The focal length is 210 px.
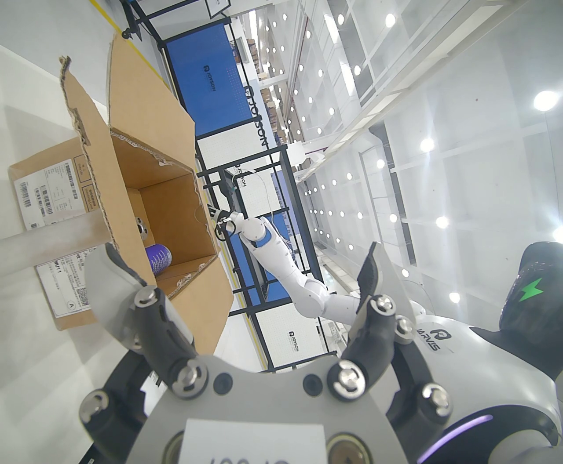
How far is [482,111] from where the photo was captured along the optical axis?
7.066 ft

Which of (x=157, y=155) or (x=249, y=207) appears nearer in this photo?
(x=157, y=155)

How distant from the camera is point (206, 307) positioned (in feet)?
1.225

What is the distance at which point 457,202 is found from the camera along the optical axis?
2.872m

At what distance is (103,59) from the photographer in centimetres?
154.4

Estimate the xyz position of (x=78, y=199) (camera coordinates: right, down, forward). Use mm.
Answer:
(-240, -46, 254)

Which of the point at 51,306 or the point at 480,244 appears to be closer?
the point at 51,306

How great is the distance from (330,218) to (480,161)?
14.298 feet

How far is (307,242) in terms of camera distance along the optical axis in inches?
46.47

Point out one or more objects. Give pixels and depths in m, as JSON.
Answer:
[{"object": "can", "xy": [158, 259], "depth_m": 0.436}, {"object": "box", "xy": [149, 145], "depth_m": 0.332}]

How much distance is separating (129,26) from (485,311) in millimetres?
5853

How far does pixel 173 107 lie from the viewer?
0.406m

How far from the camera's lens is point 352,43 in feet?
12.656

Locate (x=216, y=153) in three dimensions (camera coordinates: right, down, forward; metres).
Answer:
(-0.813, -1.262, 3.207)

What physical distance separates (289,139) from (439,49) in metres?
4.312

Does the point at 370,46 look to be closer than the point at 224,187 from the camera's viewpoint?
No

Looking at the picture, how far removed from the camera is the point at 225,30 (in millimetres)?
2953

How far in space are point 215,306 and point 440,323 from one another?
1.565 feet
